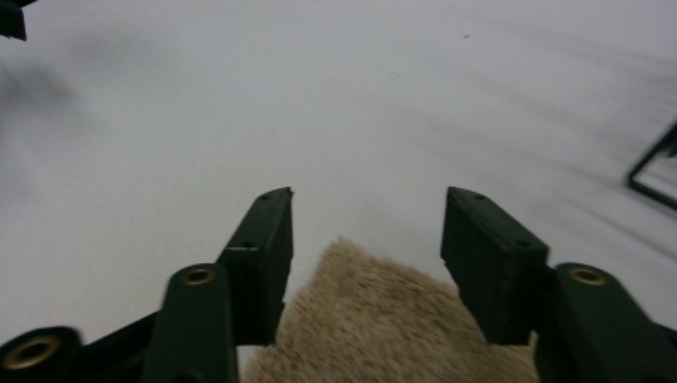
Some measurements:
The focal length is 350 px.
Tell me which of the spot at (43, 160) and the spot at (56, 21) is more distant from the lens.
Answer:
spot at (56, 21)
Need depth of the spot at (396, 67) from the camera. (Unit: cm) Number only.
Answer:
24.2
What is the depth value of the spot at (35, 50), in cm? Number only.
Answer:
31.4
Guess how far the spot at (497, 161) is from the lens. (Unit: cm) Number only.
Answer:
18.9
